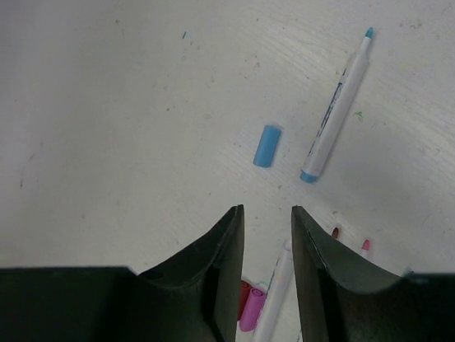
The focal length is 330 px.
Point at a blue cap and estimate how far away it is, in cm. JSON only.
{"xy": [269, 139], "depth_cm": 23.9}
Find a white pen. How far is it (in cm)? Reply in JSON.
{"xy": [341, 102], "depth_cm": 22.4}
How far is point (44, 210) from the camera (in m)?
0.34
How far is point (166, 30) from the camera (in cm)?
27.6
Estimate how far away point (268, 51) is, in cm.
24.3
